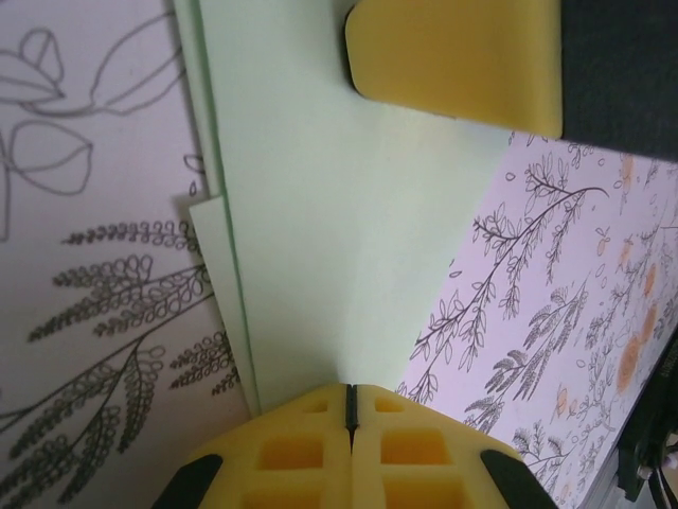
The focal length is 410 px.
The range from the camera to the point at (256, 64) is 6.9 cm.
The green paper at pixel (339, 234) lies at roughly 8.7 cm from the camera.
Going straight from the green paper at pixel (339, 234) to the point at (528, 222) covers 8.4 cm.
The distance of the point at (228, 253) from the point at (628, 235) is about 22.7 cm.
